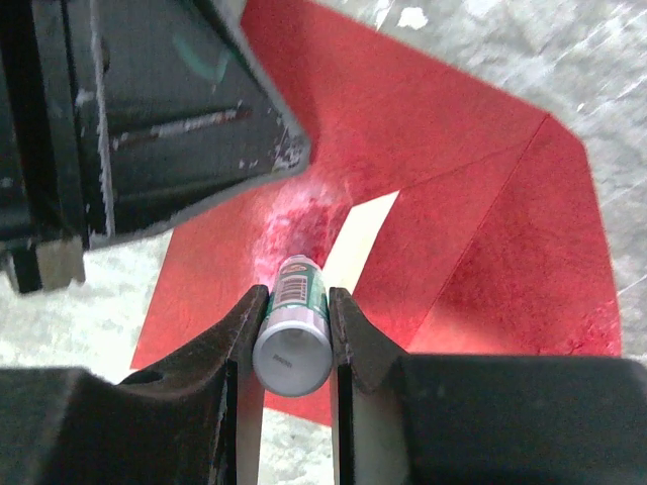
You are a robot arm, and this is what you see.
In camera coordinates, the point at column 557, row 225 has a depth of 0.16 m.
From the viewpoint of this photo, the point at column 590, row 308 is 0.17 m away.
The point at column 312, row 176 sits 0.16 m from the camera.
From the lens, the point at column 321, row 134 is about 0.16 m away.
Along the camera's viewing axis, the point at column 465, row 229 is 0.17 m out.
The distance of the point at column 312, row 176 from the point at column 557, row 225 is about 0.09 m.
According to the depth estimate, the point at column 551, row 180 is 0.16 m from the camera.
